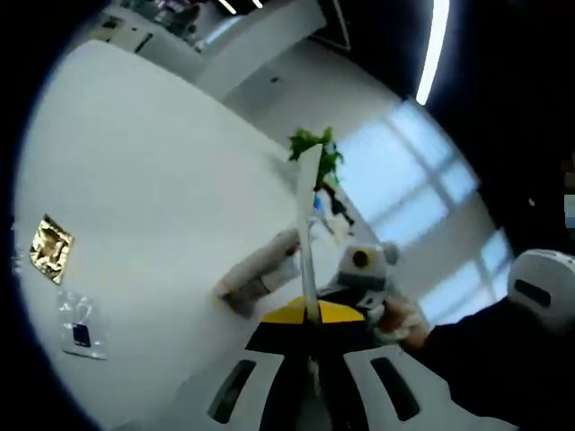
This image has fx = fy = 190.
Input: The green plant near (328, 165) from the white tube near (260, 269), distance? A rough figure will do.
Output: approx 0.9m
Input: what is distance of the white tube near (260, 269) to the camera
A rough figure will do.
Output: I'd say 0.2m.
Input: Please tell me the depth of the point at (385, 140) as seen from the camera. A rough figure will do.
Output: Approximately 2.2m.
Input: Camera-to-green plant near (328, 165) range? A rough figure will do.
Output: It's roughly 1.0m from the lens.
Input: I'd like the distance from the camera to the point at (201, 293). A rough figure will do.
Output: About 0.2m from the camera.
Input: What depth does the camera see the point at (398, 220) at? A rough figure will do.
Output: Depth: 2.3m.
Input: Is the point at (216, 301) in front of the point at (243, 75), as seen from the camera?
Output: yes
